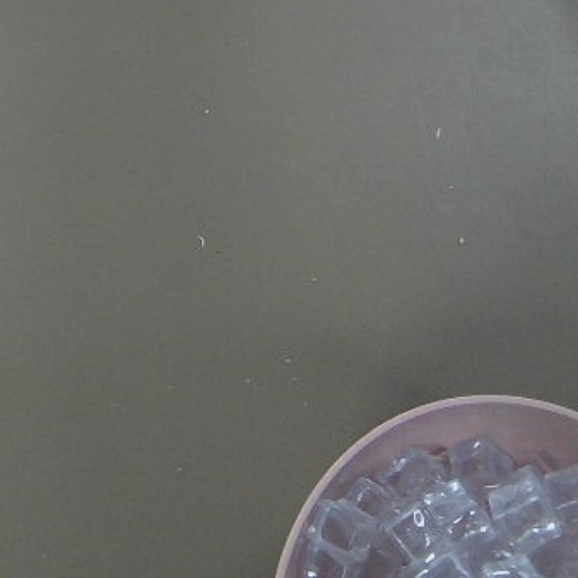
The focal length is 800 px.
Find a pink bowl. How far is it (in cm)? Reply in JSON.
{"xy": [534, 430], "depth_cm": 36.3}
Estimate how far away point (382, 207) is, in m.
0.482
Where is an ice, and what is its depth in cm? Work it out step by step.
Position in the image: (522, 512)
Edge pixels: (496, 526), (548, 496)
Span in pixels = √((548 − 496)² + (526 − 496)²) = 60 px
True span ≈ 2.7 cm
Depth = focal length × true span ÷ span in pixels = 800 × 2.7 ÷ 60 = 36.0 cm
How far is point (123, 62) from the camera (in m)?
0.518
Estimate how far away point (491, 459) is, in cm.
37.8
